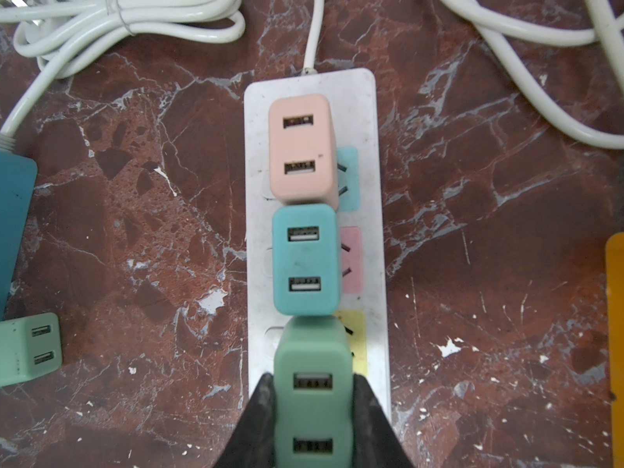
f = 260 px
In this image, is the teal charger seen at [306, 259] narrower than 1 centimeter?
No
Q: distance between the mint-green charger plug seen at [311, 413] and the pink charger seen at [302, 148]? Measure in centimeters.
8.5 centimeters
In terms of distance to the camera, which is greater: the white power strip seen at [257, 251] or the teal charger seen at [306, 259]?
The white power strip
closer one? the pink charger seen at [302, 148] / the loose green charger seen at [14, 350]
The pink charger
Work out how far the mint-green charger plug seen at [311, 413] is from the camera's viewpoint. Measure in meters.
0.074 meters
